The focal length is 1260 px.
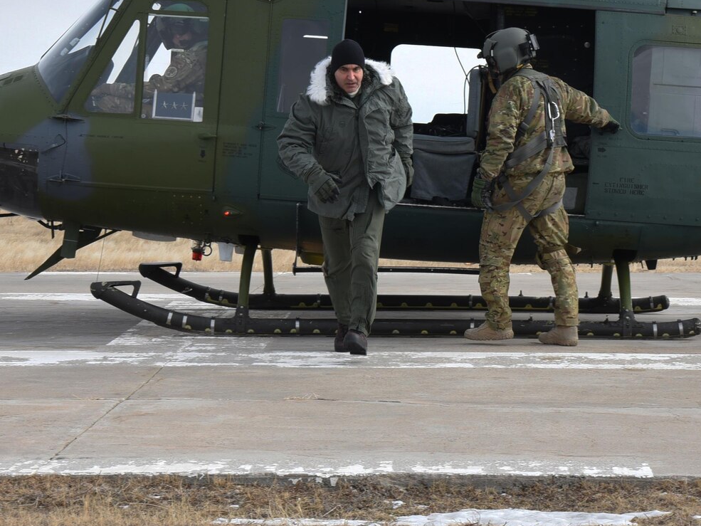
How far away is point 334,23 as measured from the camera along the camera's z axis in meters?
8.63

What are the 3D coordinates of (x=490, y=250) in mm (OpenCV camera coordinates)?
(922, -80, 8229)

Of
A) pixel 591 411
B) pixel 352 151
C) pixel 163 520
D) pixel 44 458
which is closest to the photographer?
pixel 163 520

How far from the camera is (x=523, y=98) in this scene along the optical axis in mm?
8024

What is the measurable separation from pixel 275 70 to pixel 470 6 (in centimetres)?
151

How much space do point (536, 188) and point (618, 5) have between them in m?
1.56

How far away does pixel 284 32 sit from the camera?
28.4 ft

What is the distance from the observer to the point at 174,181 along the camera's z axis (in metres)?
8.67

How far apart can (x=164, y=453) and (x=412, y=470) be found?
102cm

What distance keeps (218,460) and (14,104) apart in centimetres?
485

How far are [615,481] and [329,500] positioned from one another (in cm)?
102

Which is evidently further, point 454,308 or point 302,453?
point 454,308

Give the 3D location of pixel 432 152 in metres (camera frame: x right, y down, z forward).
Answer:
(0.59, -0.79, 8.96)

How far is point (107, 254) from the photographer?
60.0 feet

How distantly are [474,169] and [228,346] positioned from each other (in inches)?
86.5

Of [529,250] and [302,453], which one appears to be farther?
[529,250]

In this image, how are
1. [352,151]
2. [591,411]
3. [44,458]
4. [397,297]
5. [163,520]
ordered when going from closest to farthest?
[163,520] < [44,458] < [591,411] < [352,151] < [397,297]

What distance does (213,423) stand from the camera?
5.60 m

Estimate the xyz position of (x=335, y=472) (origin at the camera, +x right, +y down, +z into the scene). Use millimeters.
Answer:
(-52, 757, 4612)

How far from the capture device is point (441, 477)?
4545 millimetres

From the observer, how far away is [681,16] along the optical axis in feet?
28.2

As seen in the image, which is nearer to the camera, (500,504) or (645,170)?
(500,504)

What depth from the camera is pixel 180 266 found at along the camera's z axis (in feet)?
29.9
